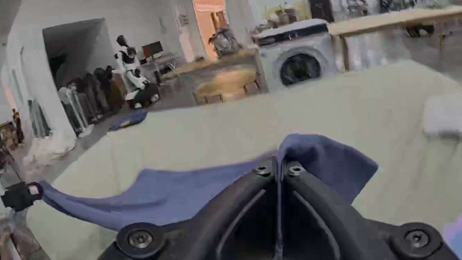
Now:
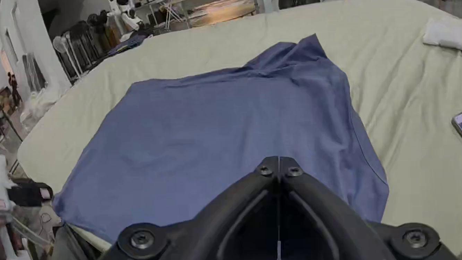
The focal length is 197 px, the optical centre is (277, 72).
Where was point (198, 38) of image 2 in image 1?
[200, 124]
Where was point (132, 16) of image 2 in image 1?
[137, 74]
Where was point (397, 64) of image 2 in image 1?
[395, 170]
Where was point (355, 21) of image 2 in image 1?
[356, 107]
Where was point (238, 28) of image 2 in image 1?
[242, 113]
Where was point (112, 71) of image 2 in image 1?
[117, 151]
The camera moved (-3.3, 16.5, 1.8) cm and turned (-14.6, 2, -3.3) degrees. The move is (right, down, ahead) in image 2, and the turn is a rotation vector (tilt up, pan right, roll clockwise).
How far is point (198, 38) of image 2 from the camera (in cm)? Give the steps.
Match in image 1: (200, 124)
Lens distortion: too large to triangulate
Depth by eye ≈ 90.9 cm
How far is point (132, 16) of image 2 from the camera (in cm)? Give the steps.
Match in image 1: (137, 74)
Lens distortion: too large to triangulate
Depth by eye ≈ 319.7 cm
